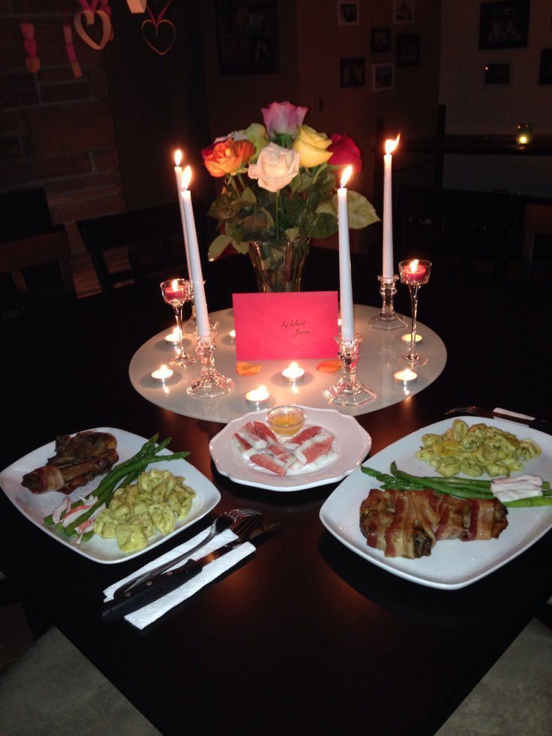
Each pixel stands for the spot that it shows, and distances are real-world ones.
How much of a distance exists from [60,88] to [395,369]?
245 cm

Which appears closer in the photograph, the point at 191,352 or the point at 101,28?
the point at 191,352

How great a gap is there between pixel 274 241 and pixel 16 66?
2.19 m

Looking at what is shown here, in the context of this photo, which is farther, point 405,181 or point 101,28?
point 405,181

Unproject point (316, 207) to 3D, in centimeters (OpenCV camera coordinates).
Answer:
(8, -33, 130)

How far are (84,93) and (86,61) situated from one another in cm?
14

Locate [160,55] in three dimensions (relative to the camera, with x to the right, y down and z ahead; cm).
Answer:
(-78, -212, 432)

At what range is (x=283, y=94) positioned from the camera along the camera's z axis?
14.9 ft

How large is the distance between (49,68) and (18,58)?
144mm

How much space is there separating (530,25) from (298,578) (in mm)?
5240

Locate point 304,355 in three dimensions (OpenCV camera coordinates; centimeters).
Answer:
(6, -3, 133)

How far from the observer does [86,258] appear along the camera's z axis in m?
3.28

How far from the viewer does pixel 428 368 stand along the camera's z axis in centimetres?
129

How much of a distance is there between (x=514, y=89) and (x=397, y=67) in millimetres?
933

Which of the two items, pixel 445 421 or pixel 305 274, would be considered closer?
pixel 445 421

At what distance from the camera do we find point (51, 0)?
284 cm

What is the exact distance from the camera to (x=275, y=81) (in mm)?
4547

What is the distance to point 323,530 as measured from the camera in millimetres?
867

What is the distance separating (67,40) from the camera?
2869 millimetres

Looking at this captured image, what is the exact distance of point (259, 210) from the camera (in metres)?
1.27

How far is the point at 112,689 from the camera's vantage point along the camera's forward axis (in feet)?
3.29

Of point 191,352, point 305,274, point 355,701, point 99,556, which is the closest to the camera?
point 355,701

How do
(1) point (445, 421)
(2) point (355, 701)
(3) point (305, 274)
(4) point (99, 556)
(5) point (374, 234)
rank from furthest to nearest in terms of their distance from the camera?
(5) point (374, 234), (3) point (305, 274), (1) point (445, 421), (4) point (99, 556), (2) point (355, 701)
